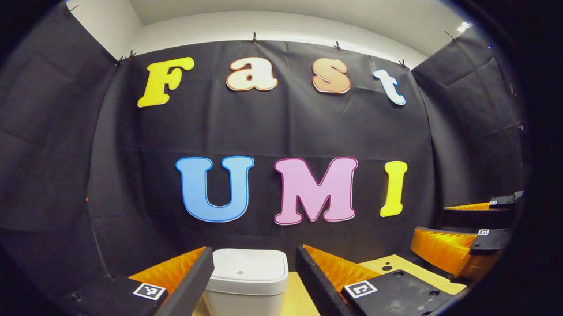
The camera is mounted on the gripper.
Q1. how far apart point <116, 93> and point <120, 128>
(Unit: centimetres) Round it. Spell it out.
A1. Twenty-four centimetres.

Q2. How far is point <135, 205> away from point <165, 182>? (Unit: centimetres) Round it. Spell it out.
A2. Twenty-three centimetres.

Q3. Please compute the straight-line distance between point <270, 244> and point <256, 195>. (Unit: centimetres) Round it. Spell it out.
A3. Twenty-six centimetres.

Q4. Estimate depth: point <135, 205>. (Unit: centimetres) Round it. Spell it out.
A4. Sixty-four centimetres.

Q5. How far back from the lens is point <258, 68>? (Unit: centimetres) Round it. Spell it out.
A5. Seventy-nine centimetres.

Q6. Compute the depth of point <165, 182> in camera coordinates. (Unit: centimetres) Round it. Spell it out.
A6. Sixty-seven centimetres.

Q7. Find the distance between point <256, 195> and the camera. (Unit: centimetres) Round it. Spell it out.
A7. Seventy-two centimetres.

Q8. Checking: how far is point <270, 244> from my camera right now? (Unit: centimetres) Round it. Spell it out.
A8. Seventy-two centimetres.

